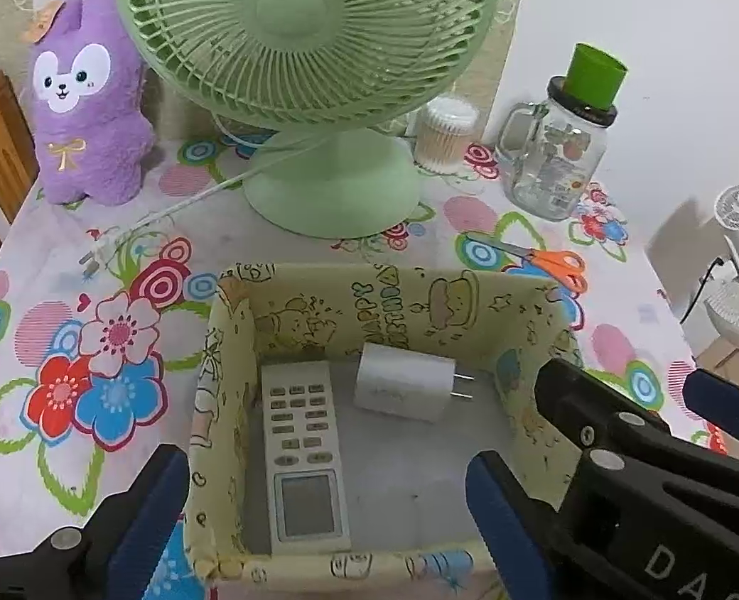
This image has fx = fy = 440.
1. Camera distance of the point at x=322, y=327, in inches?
It's roughly 10.2 in from the lens.
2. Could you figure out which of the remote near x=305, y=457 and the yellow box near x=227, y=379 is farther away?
I think the remote.
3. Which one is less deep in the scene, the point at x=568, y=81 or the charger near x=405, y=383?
The charger near x=405, y=383 is closer to the camera.
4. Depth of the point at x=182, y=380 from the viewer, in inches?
11.0 in from the camera.
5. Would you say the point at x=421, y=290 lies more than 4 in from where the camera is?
yes
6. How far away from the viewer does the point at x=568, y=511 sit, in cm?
Maybe 6.8 cm.
